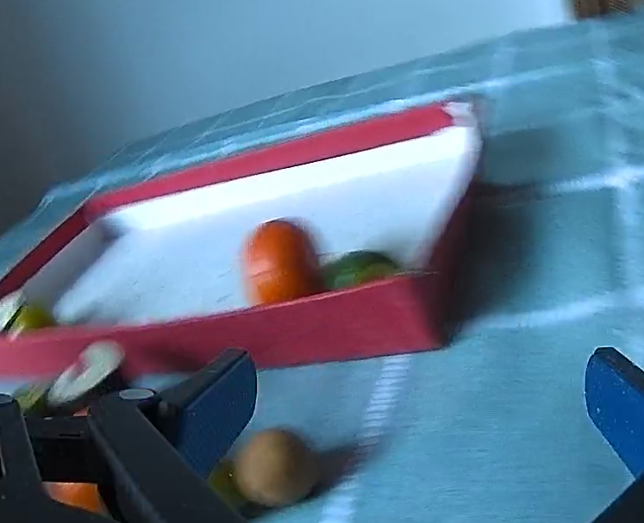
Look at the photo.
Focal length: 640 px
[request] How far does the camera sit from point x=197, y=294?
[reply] About 362 mm.
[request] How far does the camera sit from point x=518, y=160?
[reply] About 362 mm.
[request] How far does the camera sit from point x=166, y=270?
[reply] About 403 mm.
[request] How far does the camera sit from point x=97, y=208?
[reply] About 505 mm.
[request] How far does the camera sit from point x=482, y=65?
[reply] About 578 mm.
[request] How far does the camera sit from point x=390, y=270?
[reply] About 260 mm.
